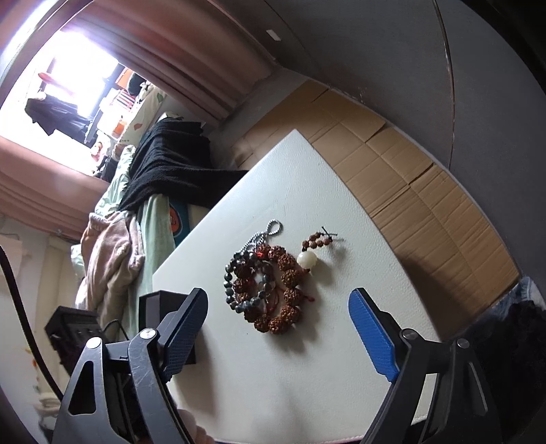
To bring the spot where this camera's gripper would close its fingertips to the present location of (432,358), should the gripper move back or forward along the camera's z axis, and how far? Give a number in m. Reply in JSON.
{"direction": "back", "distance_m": 0.073}

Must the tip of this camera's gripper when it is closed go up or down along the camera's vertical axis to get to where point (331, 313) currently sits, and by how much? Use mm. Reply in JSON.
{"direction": "down", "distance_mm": 33}

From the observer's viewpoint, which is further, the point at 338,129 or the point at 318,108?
the point at 318,108

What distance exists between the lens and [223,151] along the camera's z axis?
4.230ft

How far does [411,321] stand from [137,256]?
24.74 inches

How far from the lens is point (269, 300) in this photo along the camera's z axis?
8.38 inches

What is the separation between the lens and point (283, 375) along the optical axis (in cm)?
18.2

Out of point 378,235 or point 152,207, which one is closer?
point 378,235

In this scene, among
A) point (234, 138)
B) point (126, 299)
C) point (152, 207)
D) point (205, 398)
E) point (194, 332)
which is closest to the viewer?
point (194, 332)

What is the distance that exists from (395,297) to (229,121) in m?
1.60

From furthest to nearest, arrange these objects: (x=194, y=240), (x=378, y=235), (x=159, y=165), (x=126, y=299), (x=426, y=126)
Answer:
1. (x=159, y=165)
2. (x=126, y=299)
3. (x=426, y=126)
4. (x=194, y=240)
5. (x=378, y=235)

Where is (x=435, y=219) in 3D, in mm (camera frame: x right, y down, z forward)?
(457, -45, 475)

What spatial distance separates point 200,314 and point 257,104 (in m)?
1.46

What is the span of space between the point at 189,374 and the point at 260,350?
16.7cm

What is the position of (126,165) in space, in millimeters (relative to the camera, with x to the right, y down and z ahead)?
(-936, -436, 1017)

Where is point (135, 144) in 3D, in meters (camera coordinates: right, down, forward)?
(-1.123, -0.721, 1.291)

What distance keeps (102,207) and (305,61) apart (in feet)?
4.84

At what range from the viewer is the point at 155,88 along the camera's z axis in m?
1.05

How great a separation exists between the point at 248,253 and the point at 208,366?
0.18 m

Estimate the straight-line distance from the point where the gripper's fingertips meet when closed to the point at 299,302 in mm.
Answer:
69

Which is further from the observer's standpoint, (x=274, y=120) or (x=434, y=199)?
(x=274, y=120)

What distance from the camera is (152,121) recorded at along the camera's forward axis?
4.047 feet

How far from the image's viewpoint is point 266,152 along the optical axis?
3.322 feet

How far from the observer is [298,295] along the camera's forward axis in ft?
0.61

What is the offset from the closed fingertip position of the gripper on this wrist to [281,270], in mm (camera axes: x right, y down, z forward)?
(4, -2, 74)

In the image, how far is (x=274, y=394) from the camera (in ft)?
0.58

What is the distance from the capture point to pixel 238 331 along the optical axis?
0.23 meters
